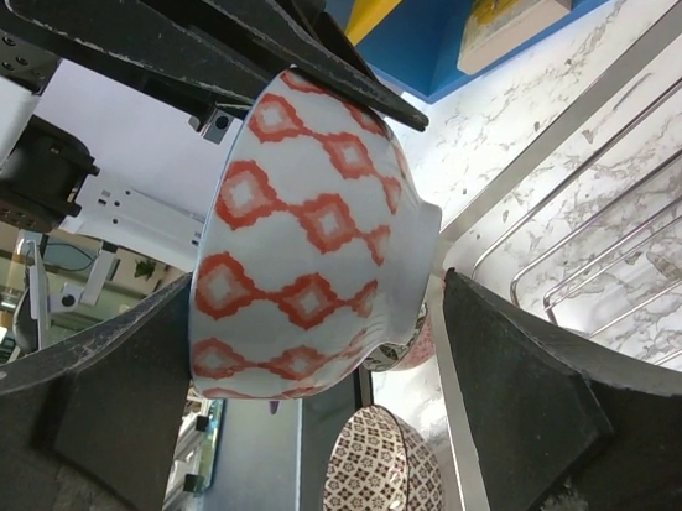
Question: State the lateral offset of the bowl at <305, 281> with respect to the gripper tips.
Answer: Left: 4 mm

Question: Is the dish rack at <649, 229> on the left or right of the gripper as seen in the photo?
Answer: Right

